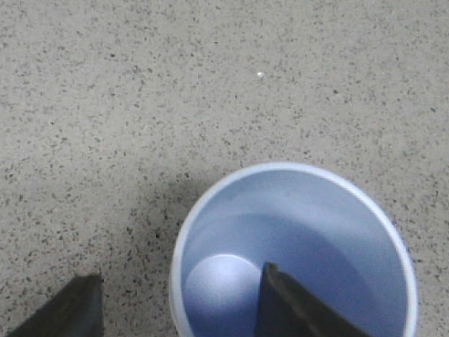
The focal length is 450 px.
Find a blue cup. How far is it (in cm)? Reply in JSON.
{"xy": [293, 215], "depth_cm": 18.6}
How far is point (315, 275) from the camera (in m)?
0.196
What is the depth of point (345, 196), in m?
0.155
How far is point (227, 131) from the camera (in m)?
0.271
